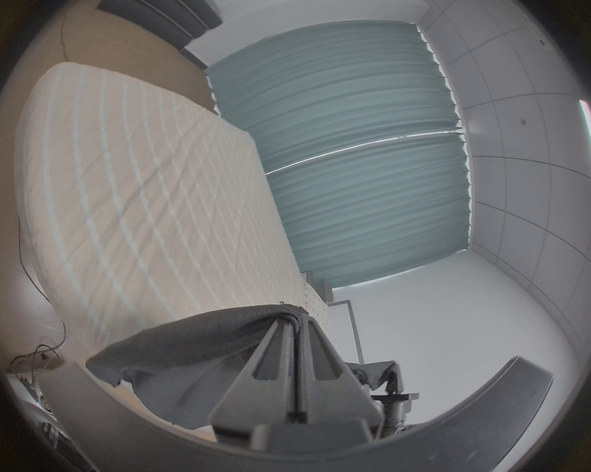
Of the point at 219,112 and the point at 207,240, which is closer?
the point at 207,240

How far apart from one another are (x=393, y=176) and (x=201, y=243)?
1872mm

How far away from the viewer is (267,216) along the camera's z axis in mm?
1151

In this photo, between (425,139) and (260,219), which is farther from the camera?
(425,139)

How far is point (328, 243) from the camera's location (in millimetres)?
1918

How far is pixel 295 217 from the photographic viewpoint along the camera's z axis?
1.839 metres

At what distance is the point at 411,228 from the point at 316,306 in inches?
58.09

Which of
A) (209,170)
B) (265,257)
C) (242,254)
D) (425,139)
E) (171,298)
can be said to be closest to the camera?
(171,298)

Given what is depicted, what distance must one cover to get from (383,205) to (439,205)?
0.798 meters

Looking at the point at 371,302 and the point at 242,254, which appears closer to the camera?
the point at 242,254

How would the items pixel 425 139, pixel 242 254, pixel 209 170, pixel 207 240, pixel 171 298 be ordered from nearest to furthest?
pixel 171 298 < pixel 207 240 < pixel 209 170 < pixel 242 254 < pixel 425 139

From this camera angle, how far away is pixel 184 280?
1.223 feet

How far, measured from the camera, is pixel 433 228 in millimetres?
1660

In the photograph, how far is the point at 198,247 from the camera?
0.457 m

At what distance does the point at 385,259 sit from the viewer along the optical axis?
190.1 cm

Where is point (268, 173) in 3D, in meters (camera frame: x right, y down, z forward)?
(-0.283, -0.689, 1.676)

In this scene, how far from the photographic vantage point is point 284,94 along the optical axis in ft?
4.403

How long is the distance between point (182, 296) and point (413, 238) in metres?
2.281

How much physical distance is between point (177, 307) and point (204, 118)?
805 millimetres

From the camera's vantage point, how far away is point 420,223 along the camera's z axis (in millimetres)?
1666

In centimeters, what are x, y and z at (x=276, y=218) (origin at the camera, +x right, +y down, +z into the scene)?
(-15.5, -15.2, 138.5)

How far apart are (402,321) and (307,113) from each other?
2.335 m

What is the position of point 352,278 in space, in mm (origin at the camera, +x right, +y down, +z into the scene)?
(791, 586, 2070)
